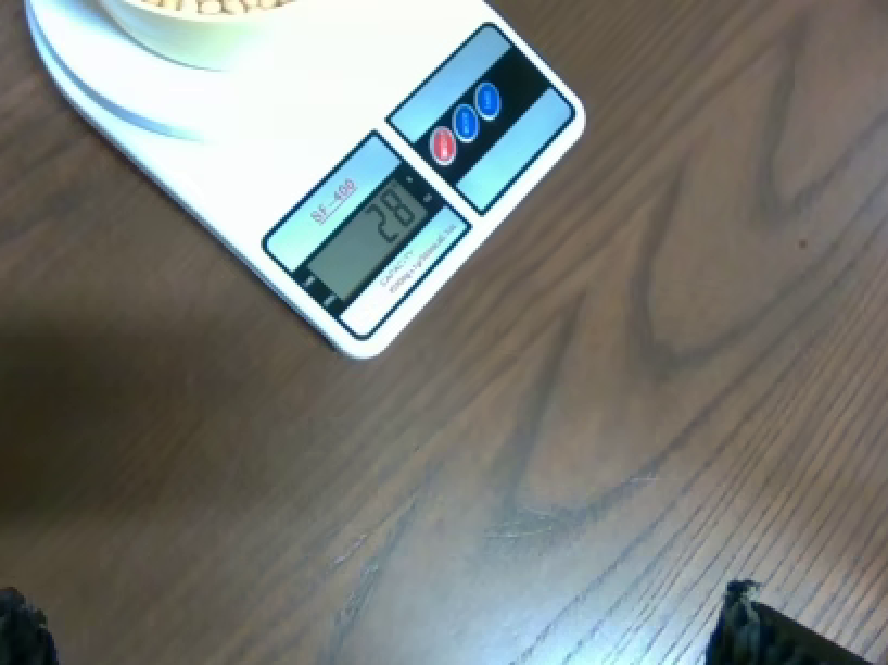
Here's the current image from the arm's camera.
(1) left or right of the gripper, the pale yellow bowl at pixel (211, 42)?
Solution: Easy: left.
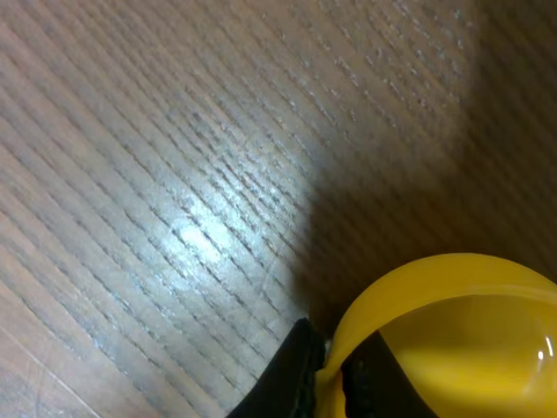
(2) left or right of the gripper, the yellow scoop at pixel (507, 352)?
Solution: Easy: right.
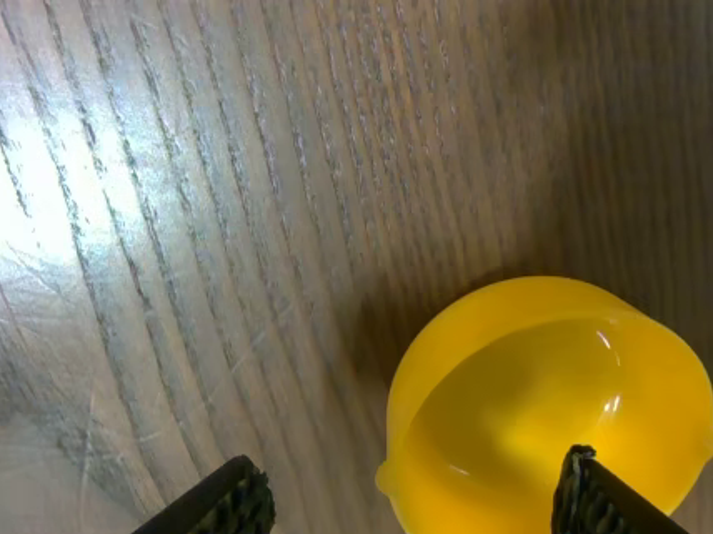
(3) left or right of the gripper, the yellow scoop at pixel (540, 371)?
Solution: Easy: right.
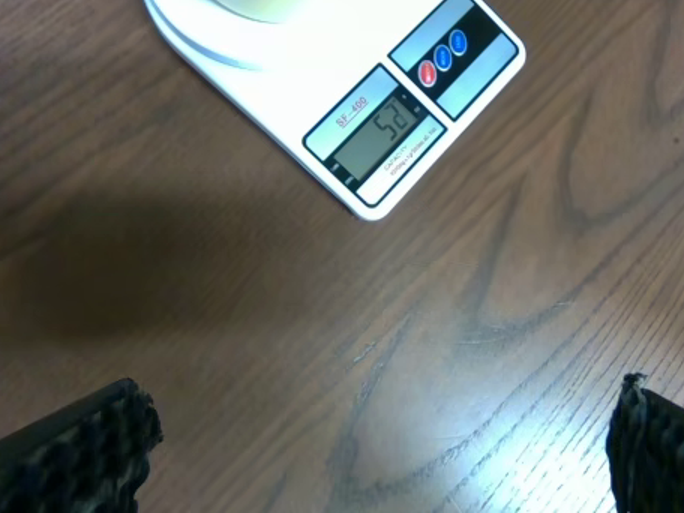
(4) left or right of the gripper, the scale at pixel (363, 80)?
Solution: Easy: left.
